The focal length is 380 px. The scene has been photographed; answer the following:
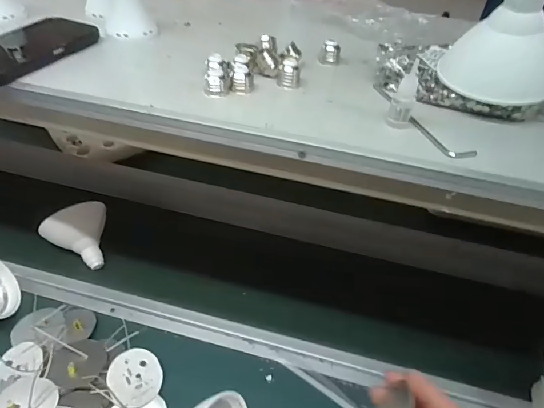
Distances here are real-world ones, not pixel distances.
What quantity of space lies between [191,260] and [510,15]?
0.586 meters

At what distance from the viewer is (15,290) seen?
666 mm

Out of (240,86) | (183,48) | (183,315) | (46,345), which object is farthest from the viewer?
(183,315)

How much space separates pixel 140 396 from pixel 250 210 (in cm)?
35.3

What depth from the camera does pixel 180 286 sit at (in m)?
0.700

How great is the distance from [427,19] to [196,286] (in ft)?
1.842

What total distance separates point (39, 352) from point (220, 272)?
11.51 inches

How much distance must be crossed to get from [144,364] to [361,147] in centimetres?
43.7

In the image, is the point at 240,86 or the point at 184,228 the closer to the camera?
the point at 240,86

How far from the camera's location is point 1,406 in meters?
0.492

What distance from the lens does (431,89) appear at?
0.397 meters

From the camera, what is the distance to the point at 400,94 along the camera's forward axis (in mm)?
346

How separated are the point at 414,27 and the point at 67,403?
26.82 inches

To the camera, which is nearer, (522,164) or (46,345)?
(522,164)

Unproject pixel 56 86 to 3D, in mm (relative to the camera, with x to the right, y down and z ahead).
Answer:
(-221, -121, 395)

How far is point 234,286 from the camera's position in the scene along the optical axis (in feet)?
2.273

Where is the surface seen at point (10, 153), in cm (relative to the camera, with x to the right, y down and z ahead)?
(-58.9, -11.4, 86.9)

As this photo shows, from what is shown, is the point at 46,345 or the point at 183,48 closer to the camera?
the point at 183,48

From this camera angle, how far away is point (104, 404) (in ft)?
1.698

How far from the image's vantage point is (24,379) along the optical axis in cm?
51.3

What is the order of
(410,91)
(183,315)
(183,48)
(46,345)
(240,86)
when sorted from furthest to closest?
(183,315), (46,345), (183,48), (240,86), (410,91)

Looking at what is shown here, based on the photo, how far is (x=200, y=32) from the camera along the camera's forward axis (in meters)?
0.522

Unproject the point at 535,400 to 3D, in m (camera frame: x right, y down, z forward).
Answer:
(0.386, 0.288, 0.549)
